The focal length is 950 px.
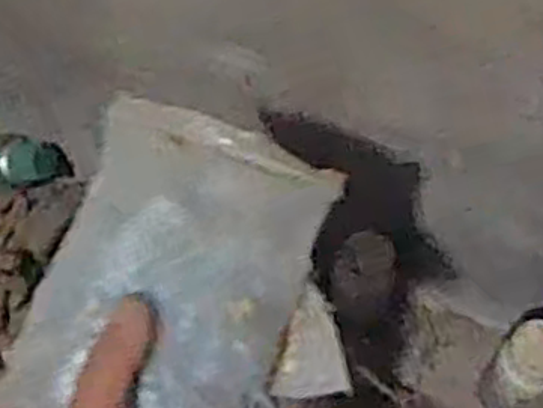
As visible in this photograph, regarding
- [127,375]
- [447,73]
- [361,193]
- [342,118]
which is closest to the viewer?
[127,375]

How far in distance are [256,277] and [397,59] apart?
28.1 cm

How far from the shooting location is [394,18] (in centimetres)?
61.4

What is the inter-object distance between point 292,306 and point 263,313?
16mm

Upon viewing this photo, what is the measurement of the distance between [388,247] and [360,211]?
4.4 cm

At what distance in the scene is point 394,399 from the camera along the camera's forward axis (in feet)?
2.937

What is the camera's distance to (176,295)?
0.402 metres

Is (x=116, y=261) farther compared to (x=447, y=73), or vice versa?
(x=447, y=73)

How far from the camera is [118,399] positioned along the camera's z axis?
0.372m

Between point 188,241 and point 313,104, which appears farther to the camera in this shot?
point 313,104

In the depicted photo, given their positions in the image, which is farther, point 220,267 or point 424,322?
point 424,322

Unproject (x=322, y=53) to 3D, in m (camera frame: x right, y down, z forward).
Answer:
(0.036, -0.105, 0.659)

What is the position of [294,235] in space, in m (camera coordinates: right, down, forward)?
(0.010, 0.014, 0.432)

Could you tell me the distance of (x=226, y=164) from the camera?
443 mm

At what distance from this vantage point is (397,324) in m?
0.919

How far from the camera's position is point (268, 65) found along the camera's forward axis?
0.679 metres

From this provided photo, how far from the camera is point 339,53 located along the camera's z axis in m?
0.655

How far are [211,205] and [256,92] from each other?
290mm

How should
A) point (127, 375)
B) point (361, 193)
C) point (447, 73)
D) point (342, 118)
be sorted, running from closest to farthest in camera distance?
1. point (127, 375)
2. point (447, 73)
3. point (342, 118)
4. point (361, 193)

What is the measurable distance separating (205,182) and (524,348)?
1.483 ft

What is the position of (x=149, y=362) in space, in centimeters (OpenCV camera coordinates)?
(-4.9, 6.4, 39.1)

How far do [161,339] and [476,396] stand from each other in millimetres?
574

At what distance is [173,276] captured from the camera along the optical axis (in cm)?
40.4
